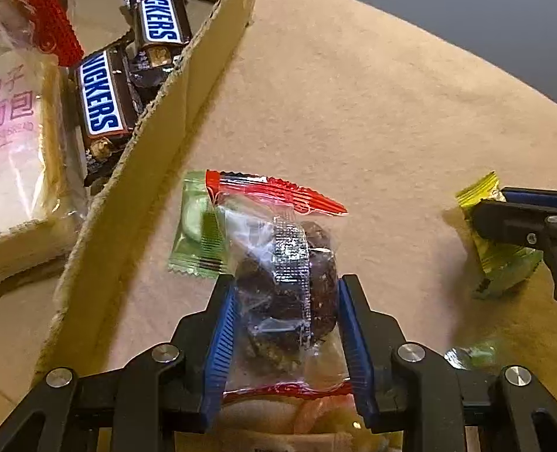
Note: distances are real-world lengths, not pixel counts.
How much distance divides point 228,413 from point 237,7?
170 mm

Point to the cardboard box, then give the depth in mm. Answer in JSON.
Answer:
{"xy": [201, 49], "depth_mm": 115}

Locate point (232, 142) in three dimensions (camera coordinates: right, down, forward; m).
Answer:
(-0.021, -0.038, 0.162)

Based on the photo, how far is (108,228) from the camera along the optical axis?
0.098 m

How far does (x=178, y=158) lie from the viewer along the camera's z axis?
0.156m

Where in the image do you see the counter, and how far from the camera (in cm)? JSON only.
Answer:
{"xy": [383, 108], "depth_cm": 18.1}

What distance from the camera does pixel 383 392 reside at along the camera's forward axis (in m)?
0.070

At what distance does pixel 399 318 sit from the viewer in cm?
15.0

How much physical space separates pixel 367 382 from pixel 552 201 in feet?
0.405

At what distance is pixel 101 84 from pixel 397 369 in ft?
0.490

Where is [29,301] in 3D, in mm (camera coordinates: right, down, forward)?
(-104, 34, 122)

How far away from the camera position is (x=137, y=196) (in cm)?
11.7

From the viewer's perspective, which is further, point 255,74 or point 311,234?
point 255,74

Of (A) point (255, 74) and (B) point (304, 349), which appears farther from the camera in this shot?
(A) point (255, 74)

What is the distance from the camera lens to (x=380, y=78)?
187 mm

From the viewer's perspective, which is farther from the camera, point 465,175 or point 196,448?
point 465,175

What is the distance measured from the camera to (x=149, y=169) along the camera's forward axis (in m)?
0.118

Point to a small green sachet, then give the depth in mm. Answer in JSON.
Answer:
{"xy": [196, 237], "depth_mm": 146}

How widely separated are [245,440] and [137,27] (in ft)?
0.618

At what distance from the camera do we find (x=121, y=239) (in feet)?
0.383
